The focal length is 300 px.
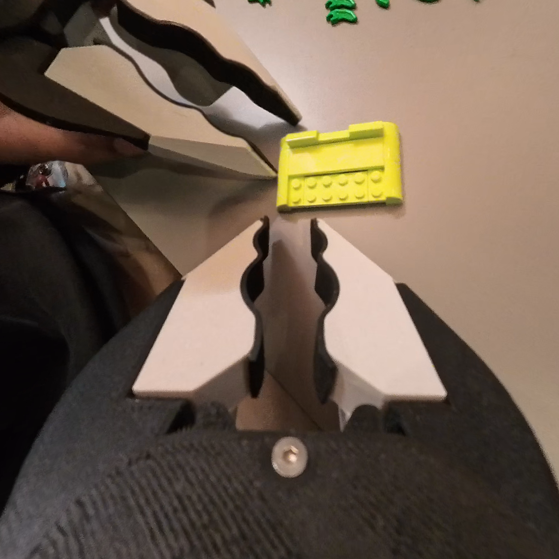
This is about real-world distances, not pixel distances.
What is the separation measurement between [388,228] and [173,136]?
107mm

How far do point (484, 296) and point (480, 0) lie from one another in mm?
159

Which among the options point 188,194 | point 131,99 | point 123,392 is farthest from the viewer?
point 188,194

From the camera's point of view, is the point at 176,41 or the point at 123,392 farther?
the point at 176,41

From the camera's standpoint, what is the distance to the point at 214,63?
0.137m

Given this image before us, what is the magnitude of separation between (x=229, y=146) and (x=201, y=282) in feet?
0.251

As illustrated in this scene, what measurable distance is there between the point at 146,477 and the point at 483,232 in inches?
5.71

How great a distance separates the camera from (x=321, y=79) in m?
0.166

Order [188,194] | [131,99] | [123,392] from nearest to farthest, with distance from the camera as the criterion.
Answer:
[123,392] < [131,99] < [188,194]

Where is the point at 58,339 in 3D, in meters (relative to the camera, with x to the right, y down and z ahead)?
(-0.113, 0.029, 0.164)

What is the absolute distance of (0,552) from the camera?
49 mm

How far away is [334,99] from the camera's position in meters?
0.161

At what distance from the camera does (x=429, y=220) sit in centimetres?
13.6

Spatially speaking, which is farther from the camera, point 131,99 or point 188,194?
point 188,194

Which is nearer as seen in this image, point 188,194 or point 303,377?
point 303,377

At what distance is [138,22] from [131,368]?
0.477 ft

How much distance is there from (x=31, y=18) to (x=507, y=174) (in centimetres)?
20.1

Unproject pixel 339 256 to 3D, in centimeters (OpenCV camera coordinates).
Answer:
(2.1, -0.9, 10.4)

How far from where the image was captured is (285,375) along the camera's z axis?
0.486 feet

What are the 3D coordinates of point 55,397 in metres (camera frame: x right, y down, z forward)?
(-0.103, 0.053, 0.151)

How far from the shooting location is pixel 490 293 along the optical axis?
12.5cm

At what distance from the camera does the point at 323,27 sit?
0.170m

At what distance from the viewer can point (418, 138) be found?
0.469 feet
